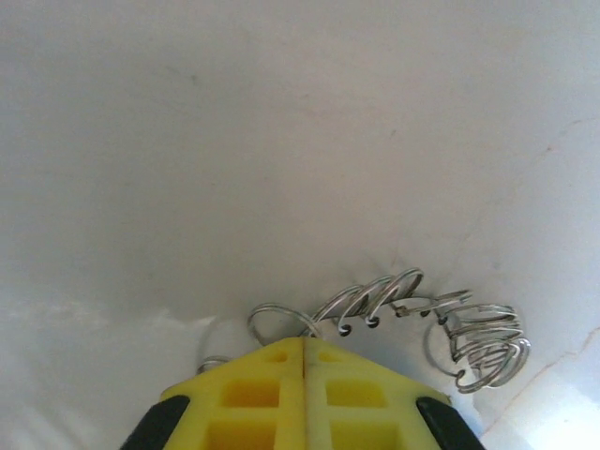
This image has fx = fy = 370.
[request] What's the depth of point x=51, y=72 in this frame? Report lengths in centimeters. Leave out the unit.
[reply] 7.4
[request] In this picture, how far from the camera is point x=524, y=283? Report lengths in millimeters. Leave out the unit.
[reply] 135
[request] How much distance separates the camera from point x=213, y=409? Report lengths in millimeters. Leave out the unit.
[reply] 61
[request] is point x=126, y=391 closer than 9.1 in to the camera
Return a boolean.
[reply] true
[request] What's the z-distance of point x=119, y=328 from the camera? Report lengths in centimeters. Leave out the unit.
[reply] 9.6
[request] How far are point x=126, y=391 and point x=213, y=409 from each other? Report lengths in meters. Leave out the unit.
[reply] 0.057
